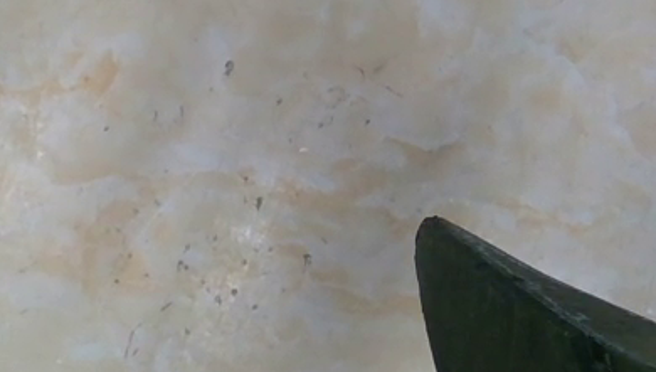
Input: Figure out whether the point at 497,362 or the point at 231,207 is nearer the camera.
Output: Of the point at 231,207 and the point at 497,362, the camera is closer to the point at 497,362.
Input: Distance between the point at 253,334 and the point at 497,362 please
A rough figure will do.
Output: In the real scene, the point at 253,334 and the point at 497,362 are separated by 19cm, point to point.
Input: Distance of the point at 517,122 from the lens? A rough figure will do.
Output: The depth of the point at 517,122 is 28cm.
